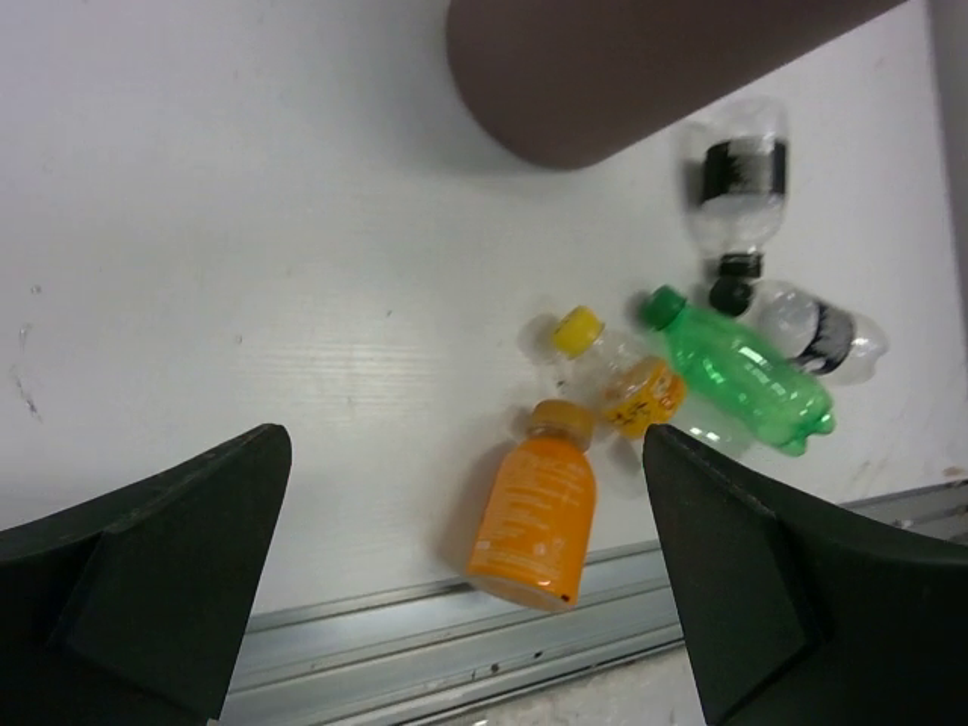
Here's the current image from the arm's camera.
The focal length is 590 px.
In the picture, is moving to the black label @ (741, 165) from the centre a move away from or towards the right edge?
Answer:
towards
Assuming x increases rightward, does the black label @ (741, 165) have a larger x-coordinate than the image's centre pixel?
Answer:
yes
Reading the image from its top edge downward, does the black label @ (741, 165) come after the yellow-capped bottle @ (629, 386)?
Answer:
no
